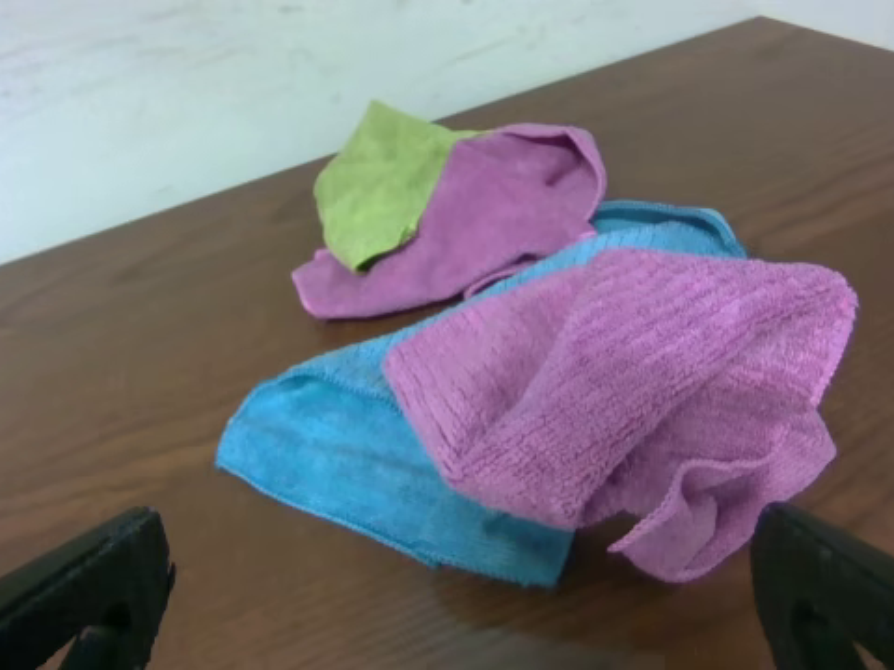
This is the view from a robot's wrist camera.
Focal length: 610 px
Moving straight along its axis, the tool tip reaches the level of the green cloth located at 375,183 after 37.1 cm.
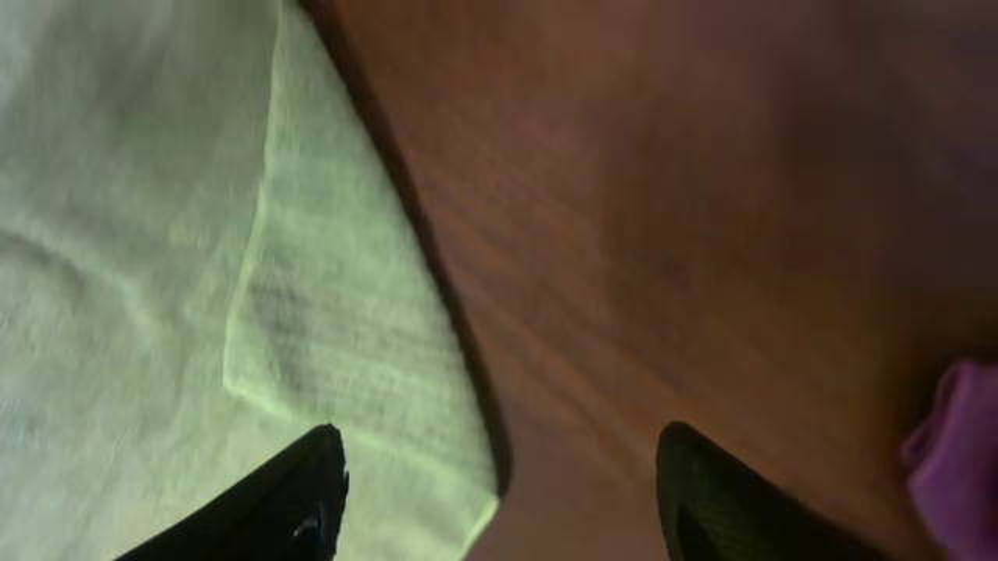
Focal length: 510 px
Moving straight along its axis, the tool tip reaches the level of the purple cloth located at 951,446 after 11.5 cm.
